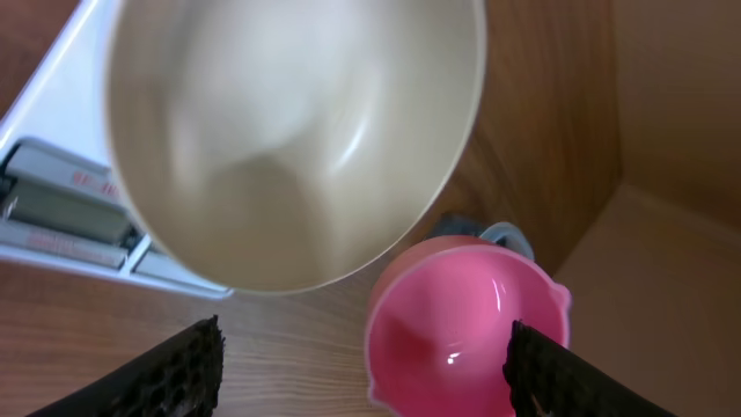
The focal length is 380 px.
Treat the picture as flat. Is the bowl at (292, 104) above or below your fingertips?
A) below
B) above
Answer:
B) above
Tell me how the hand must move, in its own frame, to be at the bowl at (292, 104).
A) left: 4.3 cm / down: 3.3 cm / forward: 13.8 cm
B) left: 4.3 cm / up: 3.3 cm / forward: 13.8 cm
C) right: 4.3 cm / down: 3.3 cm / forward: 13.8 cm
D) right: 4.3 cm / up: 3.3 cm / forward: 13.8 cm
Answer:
B) left: 4.3 cm / up: 3.3 cm / forward: 13.8 cm
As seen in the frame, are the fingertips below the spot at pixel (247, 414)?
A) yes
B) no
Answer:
B) no
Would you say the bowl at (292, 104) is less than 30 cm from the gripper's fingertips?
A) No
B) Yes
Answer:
B) Yes
